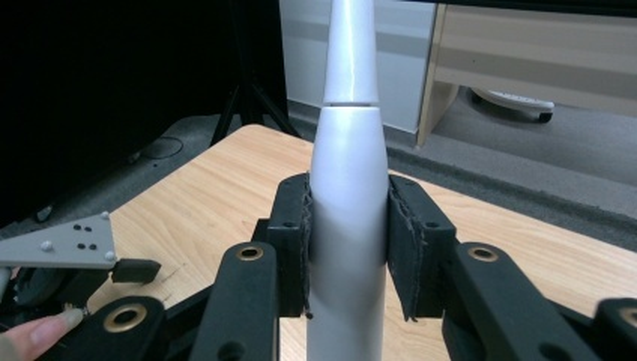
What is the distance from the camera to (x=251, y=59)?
4.473 ft

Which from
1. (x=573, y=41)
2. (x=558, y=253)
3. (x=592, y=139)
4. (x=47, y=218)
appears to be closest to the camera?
(x=558, y=253)

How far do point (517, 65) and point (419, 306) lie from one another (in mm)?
1309

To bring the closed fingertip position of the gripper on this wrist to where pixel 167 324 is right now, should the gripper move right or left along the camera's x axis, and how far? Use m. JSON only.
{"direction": "left", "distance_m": 0.037}

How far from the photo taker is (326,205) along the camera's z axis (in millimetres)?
91

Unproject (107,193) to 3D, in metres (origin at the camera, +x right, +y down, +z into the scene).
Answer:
(-0.895, 0.056, 1.380)

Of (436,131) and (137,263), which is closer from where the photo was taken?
(137,263)

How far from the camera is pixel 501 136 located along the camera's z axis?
1532mm

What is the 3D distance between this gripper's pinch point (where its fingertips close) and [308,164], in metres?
0.366

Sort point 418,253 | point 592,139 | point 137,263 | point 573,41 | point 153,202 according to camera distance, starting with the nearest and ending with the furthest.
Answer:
1. point 418,253
2. point 137,263
3. point 153,202
4. point 573,41
5. point 592,139

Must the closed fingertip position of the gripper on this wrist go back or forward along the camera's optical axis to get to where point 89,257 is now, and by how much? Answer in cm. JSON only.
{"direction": "forward", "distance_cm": 10.0}

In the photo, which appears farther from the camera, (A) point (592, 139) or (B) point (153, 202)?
(A) point (592, 139)

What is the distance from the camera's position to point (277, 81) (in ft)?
4.933

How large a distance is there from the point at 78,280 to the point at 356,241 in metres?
0.217

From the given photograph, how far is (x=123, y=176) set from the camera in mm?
1457

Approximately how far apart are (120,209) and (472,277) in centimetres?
46.5

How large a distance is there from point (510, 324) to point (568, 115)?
6.715ft

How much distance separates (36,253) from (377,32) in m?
1.360

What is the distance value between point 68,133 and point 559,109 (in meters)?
2.226

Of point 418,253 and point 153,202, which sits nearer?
point 418,253

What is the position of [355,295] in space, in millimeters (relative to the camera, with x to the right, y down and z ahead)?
(11, 33, 93)

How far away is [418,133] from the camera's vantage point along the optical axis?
1.461 m

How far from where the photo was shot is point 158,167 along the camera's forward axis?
4.922ft

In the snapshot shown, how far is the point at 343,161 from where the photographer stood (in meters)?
0.088

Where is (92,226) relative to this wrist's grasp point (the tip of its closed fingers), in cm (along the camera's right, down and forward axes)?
(-17.5, 2.7, 12.6)

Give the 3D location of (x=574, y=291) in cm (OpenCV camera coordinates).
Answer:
(24.3, 10.5, 30.6)

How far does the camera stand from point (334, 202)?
90 millimetres
